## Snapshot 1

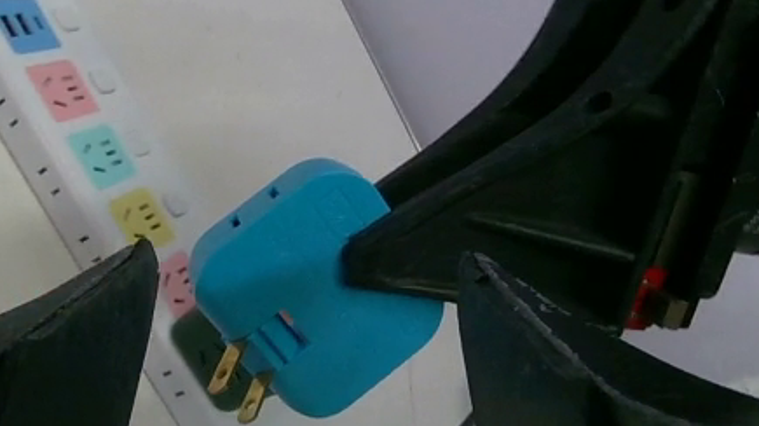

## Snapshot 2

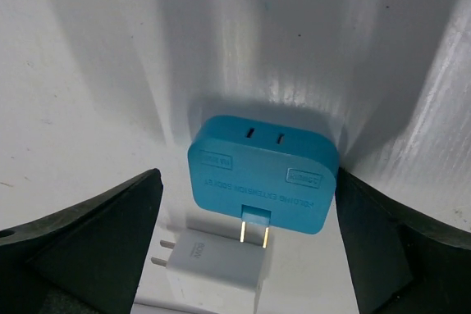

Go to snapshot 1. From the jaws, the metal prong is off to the left as seen in the photo.
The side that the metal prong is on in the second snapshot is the left.
